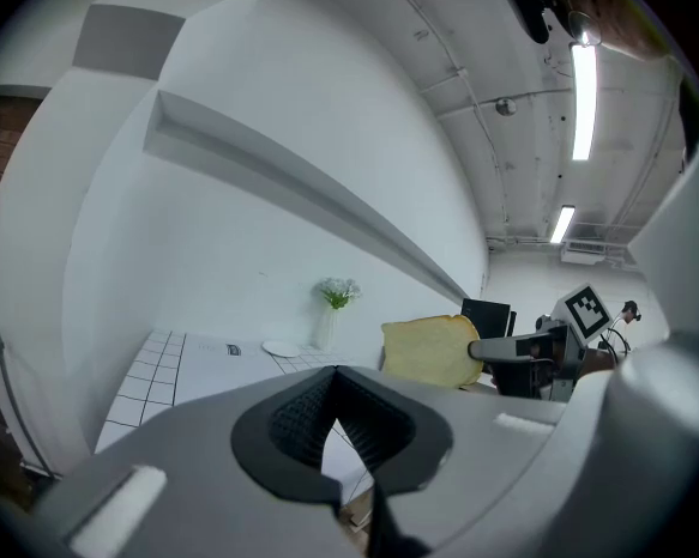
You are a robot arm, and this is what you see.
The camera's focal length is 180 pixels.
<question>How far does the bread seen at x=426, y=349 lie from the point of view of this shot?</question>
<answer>23.8 cm</answer>
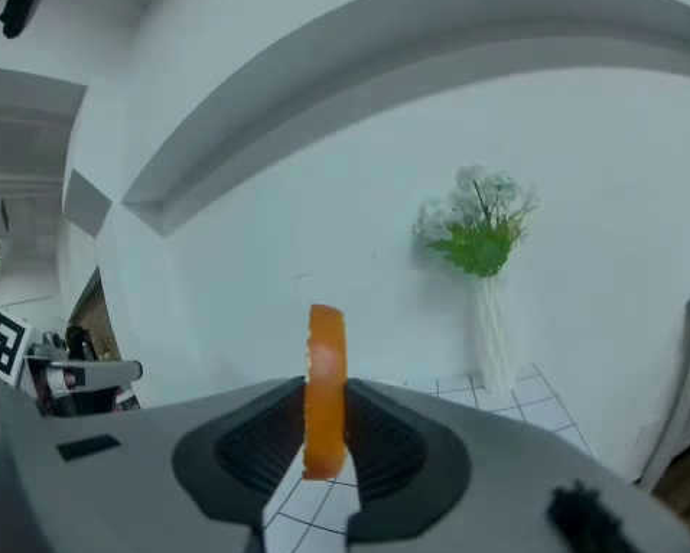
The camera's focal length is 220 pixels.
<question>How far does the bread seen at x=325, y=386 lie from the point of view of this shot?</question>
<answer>10.4 cm</answer>
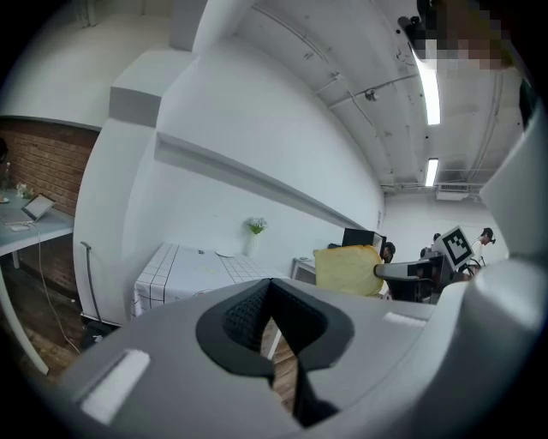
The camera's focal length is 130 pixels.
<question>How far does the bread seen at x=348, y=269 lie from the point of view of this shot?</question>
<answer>22.6 cm</answer>
